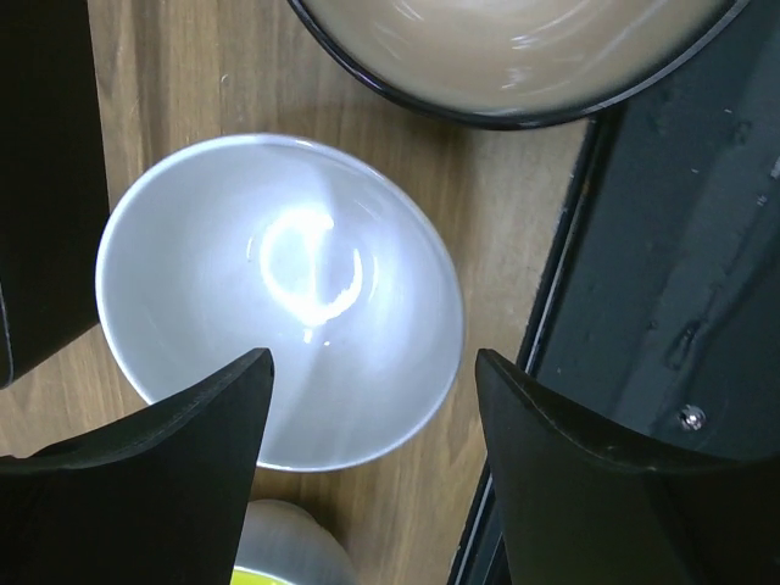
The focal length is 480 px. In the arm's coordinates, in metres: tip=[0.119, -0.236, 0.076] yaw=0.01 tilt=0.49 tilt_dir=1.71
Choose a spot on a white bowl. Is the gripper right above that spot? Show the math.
White bowl: at (261, 240)
Where the gripper would land: (385, 303)
Gap right in the picture ≈ -0.052 m
Gap up in the picture ≈ 0.023 m
Picture right, in the arm's axes = (cos(yaw), sin(yaw)) = (cos(0.01), sin(0.01)) = (1.000, 0.010)
Picture up, in the arm's axes = (-sin(yaw), cos(yaw)) = (-0.010, 1.000)
Move = gap right * picture right + gap up * picture up = -0.052 * (1.000, 0.010) + 0.023 * (-0.010, 1.000) = (-0.052, 0.022) m
Goal = tip + move = (0.119, -0.236) + (-0.052, 0.022) = (0.067, -0.214) m
Length of the move = sqrt((-0.052)^2 + 0.022^2) = 0.056 m
Lined up (within 0.02 m)? 0.056 >= 0.02, so no
